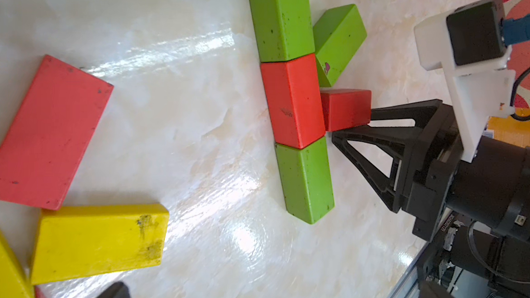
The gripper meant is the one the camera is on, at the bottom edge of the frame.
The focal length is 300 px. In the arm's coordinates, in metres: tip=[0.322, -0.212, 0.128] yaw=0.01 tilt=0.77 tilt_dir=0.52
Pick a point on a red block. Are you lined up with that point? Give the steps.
Red block: at (31, 173)
Spot straight below the gripper: (153, 195)
Offset right in the image: about -0.056 m
Offset up in the image: about 0.026 m
Image right, in the arm's axes = (cos(yaw), sin(yaw)) = (cos(0.01), sin(0.01)) = (1.000, 0.010)
Image up, in the arm's axes = (-sin(yaw), cos(yaw)) = (-0.010, 1.000)
Move = offset right * image right + offset up * image up = -0.056 * (1.000, 0.010) + 0.026 * (-0.010, 1.000) = (-0.056, 0.025) m
Target = tip + move = (0.322, -0.212) + (-0.056, 0.025) = (0.266, -0.187) m
Length of the move = sqrt((-0.056)^2 + 0.025^2) = 0.061 m
Lined up (within 0.02 m)? 0.061 >= 0.02, so no
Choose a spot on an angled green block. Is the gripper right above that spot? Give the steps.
Angled green block: at (337, 31)
Spot straight below the gripper: (153, 195)
Offset right in the image: about 0.134 m
Offset up in the image: about 0.099 m
Image right, in the arm's axes = (cos(yaw), sin(yaw)) = (cos(0.01), sin(0.01)) = (1.000, 0.010)
Image up, in the arm's axes = (-sin(yaw), cos(yaw)) = (-0.010, 1.000)
Move = offset right * image right + offset up * image up = 0.134 * (1.000, 0.010) + 0.099 * (-0.010, 1.000) = (0.133, 0.100) m
Target = tip + move = (0.322, -0.212) + (0.133, 0.100) = (0.455, -0.112) m
Length of the move = sqrt(0.133^2 + 0.100^2) = 0.166 m
Lined up (within 0.02 m)? 0.166 >= 0.02, so no
